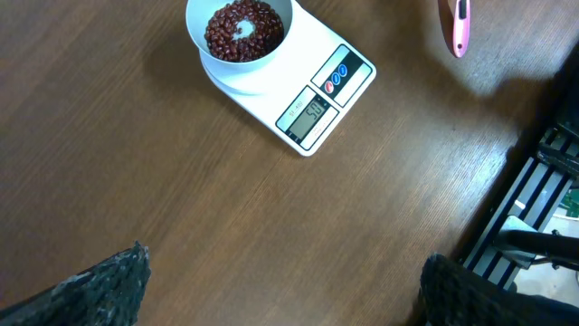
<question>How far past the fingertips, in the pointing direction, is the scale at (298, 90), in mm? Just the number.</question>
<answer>310</answer>
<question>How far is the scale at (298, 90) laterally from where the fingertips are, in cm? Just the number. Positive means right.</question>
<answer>1.1</answer>
